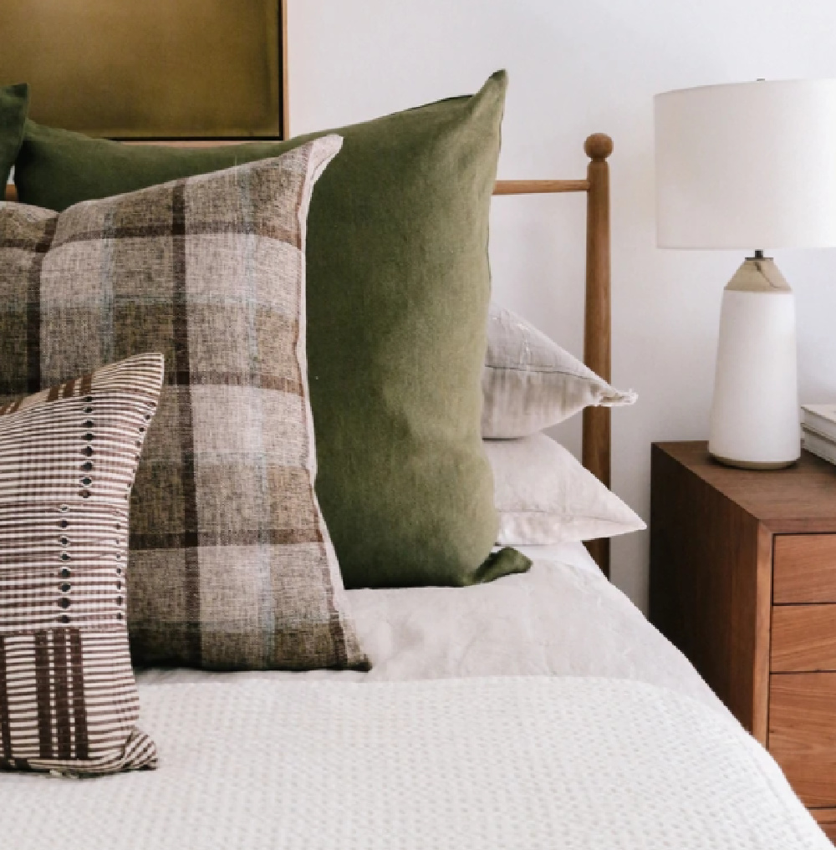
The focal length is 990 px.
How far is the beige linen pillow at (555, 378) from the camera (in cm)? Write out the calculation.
Edges: (483, 395), (637, 396)
Real span ≈ 20.9 cm
Span in the image = √((637 - 483)² + (396 - 395)²) = 154 px
Depth = focal length × real span / span in the image = 990 × 20.9 / 154 = 134.4 cm
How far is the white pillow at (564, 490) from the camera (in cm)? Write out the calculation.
Edges: (498, 525), (645, 525)
Real span ≈ 19.3 cm
Span in the image = 645 - 498 = 147 px
Depth = focal length × real span / span in the image = 990 × 19.3 / 147 = 130.0 cm
